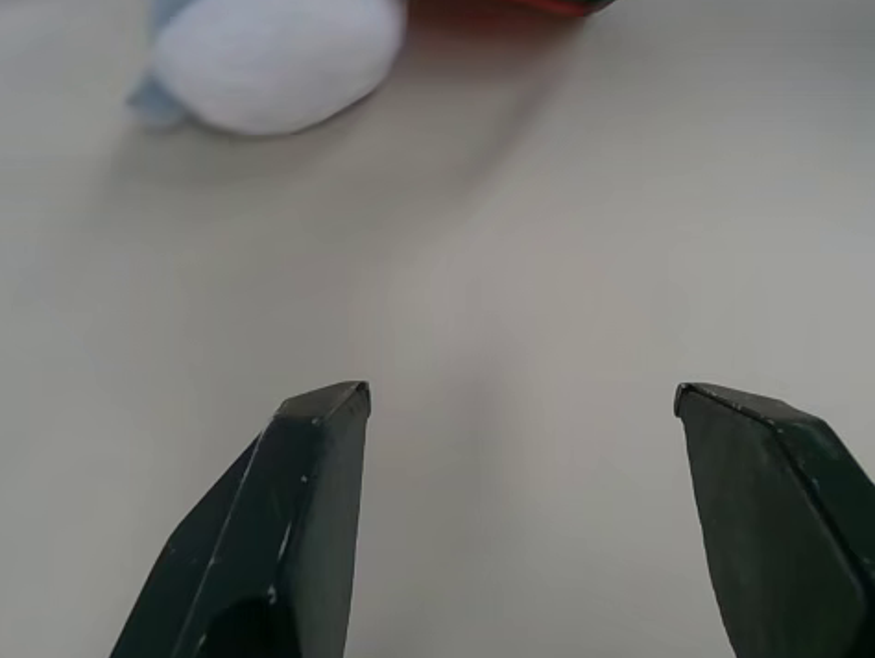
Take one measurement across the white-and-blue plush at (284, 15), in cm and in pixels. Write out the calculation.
Real span ≈ 7.0 cm
Edge pixels: (154, 5), (402, 25)
Span in the image = √((402 − 154)² + (25 − 5)²) = 249 px
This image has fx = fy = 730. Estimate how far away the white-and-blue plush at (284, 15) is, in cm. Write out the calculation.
Depth = focal length × real span ÷ span in the image = 730 × 7.0 ÷ 249 = 20.5 cm
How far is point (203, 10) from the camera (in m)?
0.201
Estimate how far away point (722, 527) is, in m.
0.089
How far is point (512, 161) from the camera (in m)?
0.224
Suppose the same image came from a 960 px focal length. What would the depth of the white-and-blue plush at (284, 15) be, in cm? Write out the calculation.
Depth = focal length × real span ÷ span in the image = 960 × 7.0 ÷ 249 = 27.0 cm
